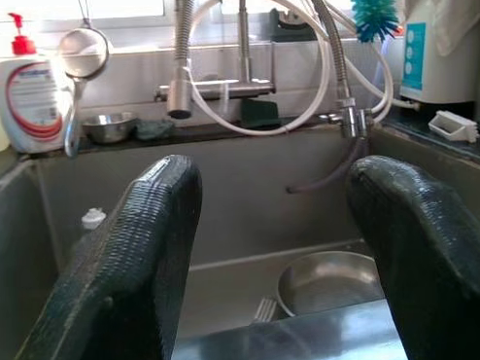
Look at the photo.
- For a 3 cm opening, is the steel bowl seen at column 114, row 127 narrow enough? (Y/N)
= N
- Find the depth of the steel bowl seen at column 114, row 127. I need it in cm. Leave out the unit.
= 56.0
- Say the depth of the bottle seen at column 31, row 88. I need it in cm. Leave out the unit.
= 51.8
